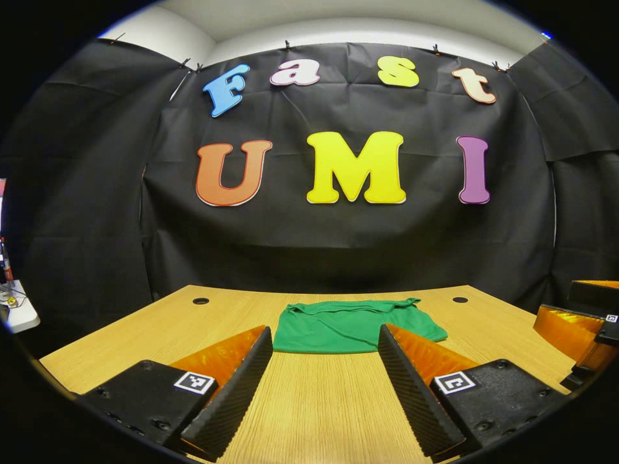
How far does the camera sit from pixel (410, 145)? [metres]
Around 0.703 metres.

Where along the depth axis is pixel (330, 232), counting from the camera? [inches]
Somewhere near 29.6 inches.

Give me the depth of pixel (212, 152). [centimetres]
Depth: 78.4 centimetres.

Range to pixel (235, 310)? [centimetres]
Somewhere near 55.6 centimetres.

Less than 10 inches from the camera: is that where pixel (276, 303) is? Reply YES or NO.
NO

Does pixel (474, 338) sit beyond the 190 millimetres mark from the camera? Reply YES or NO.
YES

